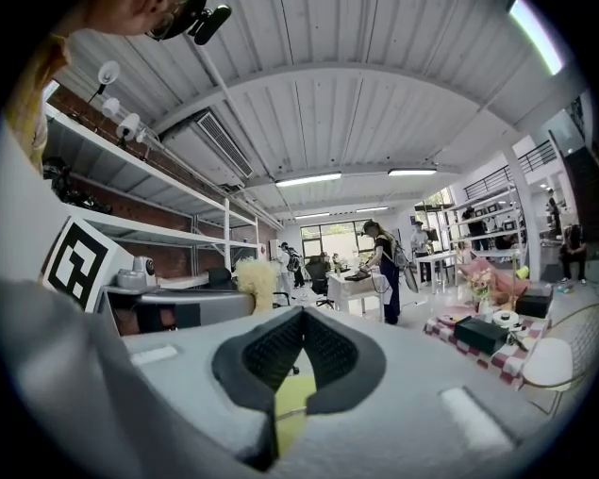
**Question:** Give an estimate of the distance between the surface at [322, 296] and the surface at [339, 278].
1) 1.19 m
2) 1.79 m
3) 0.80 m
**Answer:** 2

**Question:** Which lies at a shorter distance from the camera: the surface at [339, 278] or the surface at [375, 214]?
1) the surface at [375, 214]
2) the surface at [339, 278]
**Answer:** 2

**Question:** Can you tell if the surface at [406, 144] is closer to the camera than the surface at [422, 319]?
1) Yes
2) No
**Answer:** 2

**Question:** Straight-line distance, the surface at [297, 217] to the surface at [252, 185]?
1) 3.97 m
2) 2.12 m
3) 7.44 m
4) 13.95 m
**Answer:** 2

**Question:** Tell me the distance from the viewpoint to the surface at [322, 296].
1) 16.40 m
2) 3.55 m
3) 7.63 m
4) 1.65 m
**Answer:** 2

